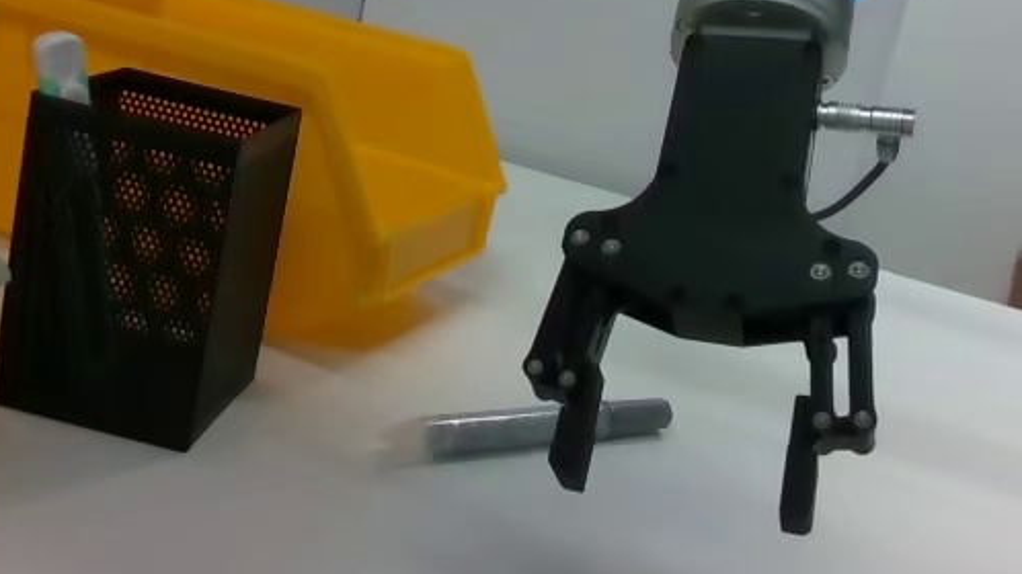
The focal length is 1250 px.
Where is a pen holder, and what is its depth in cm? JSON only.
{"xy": [154, 185], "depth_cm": 40.9}
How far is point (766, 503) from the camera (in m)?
0.481
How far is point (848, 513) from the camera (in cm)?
48.7
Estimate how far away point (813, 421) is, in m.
0.360
